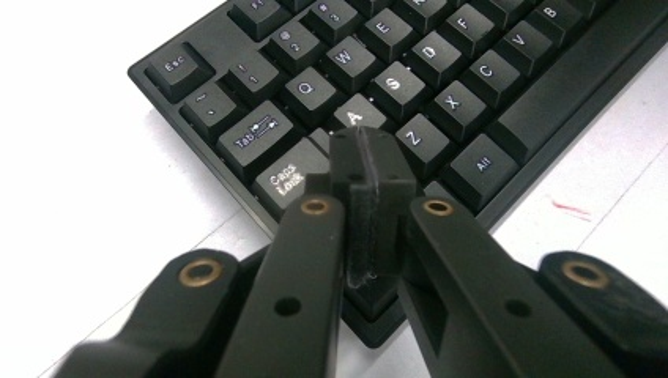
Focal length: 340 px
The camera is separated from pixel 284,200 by 10 centimeters.
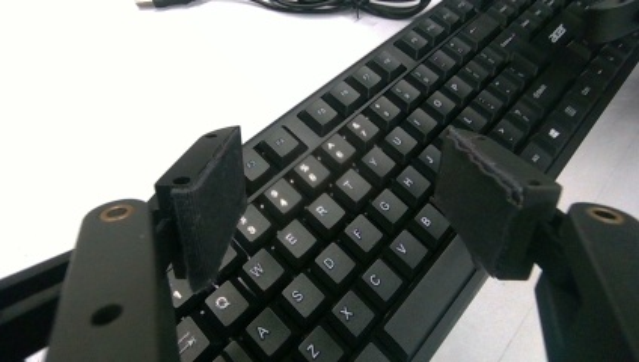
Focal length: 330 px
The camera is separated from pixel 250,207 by 15 centimeters.
